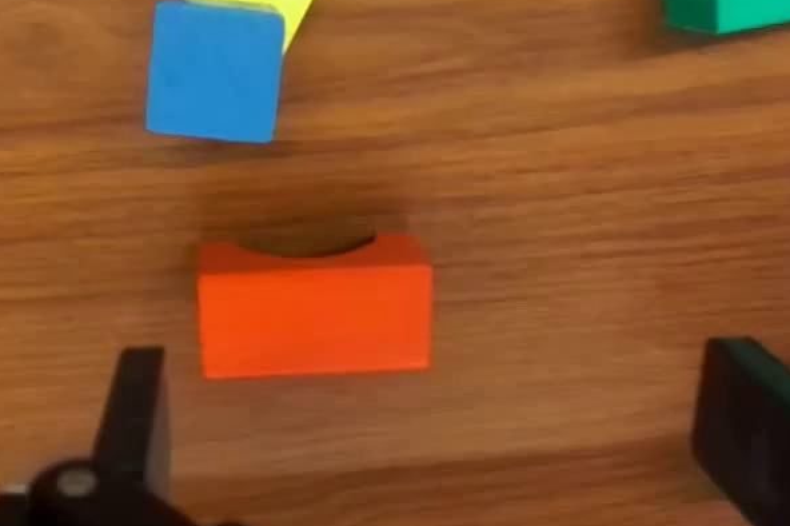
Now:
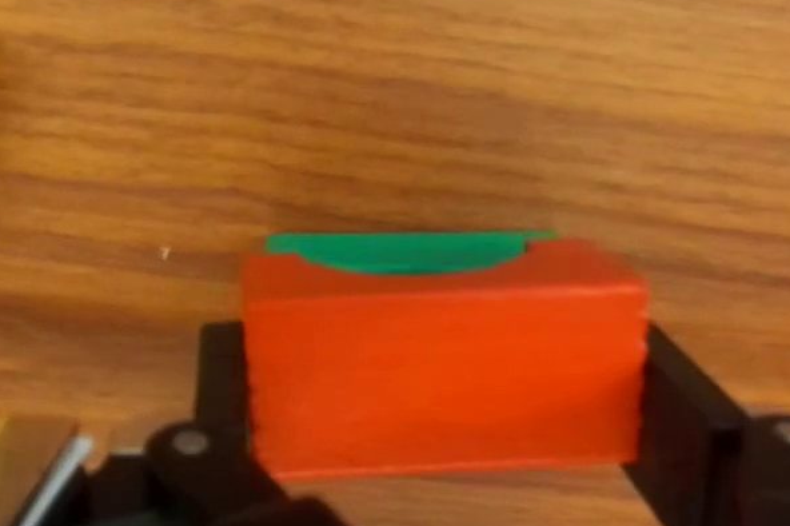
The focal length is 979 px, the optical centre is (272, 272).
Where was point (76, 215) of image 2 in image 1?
out of view
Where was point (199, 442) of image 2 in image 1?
on the gripper
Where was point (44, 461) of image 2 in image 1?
on the gripper
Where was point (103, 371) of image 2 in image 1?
[536, 55]
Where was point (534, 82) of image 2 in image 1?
out of view
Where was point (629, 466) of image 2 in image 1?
on the gripper
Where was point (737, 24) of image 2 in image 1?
out of view
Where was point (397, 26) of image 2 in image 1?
out of view
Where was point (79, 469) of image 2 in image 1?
on the gripper
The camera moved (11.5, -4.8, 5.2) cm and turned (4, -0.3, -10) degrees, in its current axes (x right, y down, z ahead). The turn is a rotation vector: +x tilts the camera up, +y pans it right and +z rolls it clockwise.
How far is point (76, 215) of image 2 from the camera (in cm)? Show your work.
Match in image 1: out of view, so can't triangulate
Depth ≈ 20.2 cm
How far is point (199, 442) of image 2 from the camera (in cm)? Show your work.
Match in image 1: it moves with the camera, so can't triangulate
Depth ≈ 12.1 cm
